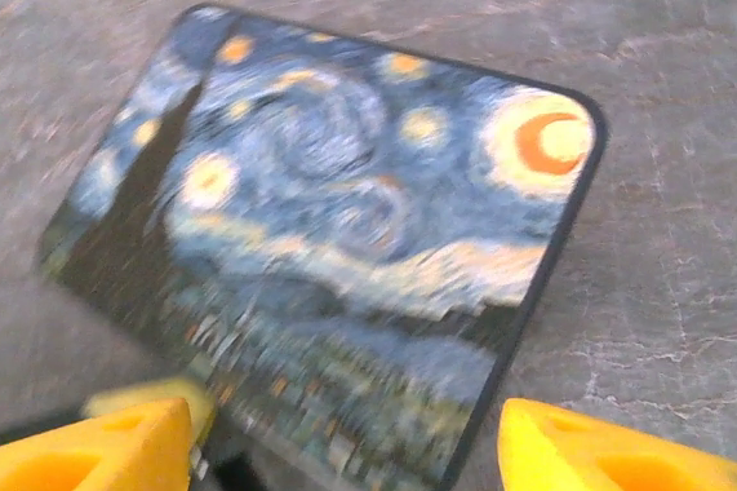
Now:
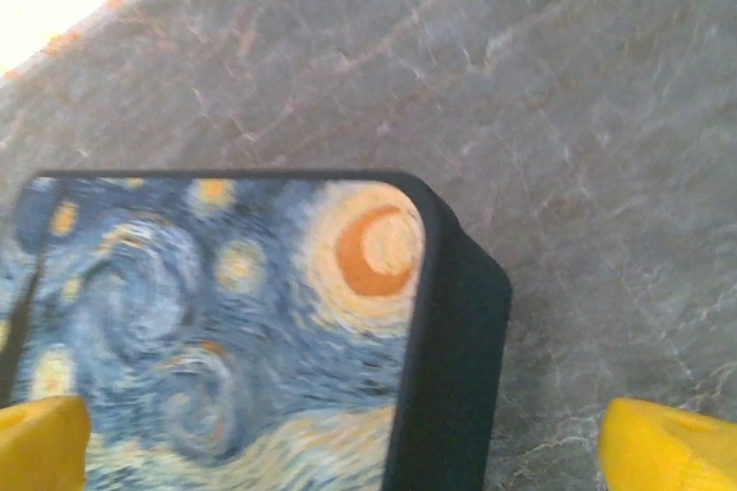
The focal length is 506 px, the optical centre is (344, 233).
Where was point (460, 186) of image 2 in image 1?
hidden
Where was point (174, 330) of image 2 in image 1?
[351, 162]
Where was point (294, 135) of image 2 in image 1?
[423, 50]
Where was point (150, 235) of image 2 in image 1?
[334, 85]
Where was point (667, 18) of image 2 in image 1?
out of view
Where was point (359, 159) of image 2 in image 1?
hidden
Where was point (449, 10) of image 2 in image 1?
[600, 0]
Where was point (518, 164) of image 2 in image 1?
[612, 146]
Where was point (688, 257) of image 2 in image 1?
[716, 258]
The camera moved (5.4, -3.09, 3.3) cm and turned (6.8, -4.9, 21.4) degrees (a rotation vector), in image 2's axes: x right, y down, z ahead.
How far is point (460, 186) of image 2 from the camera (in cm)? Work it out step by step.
Match in image 1: hidden, so can't triangulate
Depth by eye ≈ 18.3 cm
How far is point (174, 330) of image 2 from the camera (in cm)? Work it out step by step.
Match in image 1: (351, 162)
Lens distortion: small
With the camera's turn undone = (351, 162) rotated by (-6.8, 4.9, -21.4) degrees = (378, 215)
Parallax in x = 378 - 174 = 204 px
Pixels from centre = 378 - 344 = 34 px
Depth = (focal length · move right - pixels from centre · move ahead) / parallax = (506 · 5.4 - 34 · 3.3) / 204 = (2732.4 - 112.2) / 204 = 2620.2 / 204 = 12.8 cm
